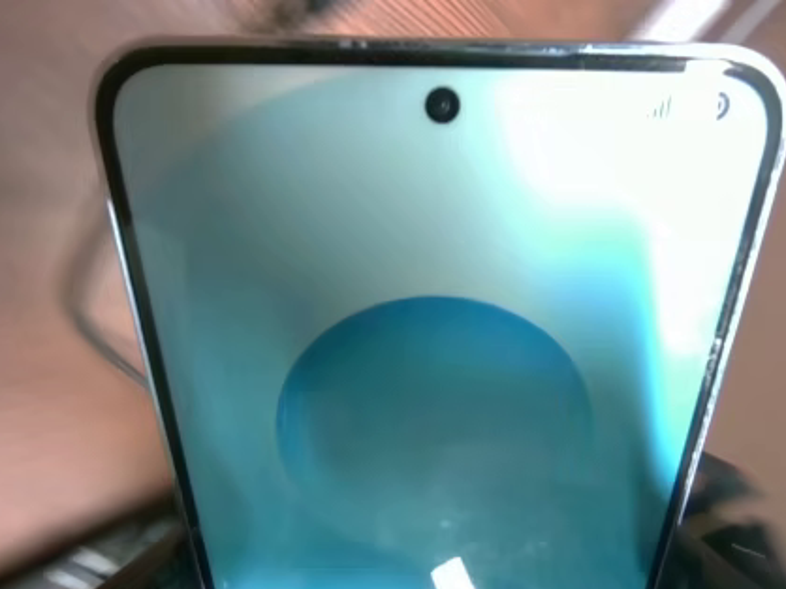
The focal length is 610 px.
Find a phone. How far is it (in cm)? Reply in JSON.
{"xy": [440, 224], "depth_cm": 6.5}
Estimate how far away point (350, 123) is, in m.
0.061
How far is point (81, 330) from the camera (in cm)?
24.7
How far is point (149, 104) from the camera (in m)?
0.060
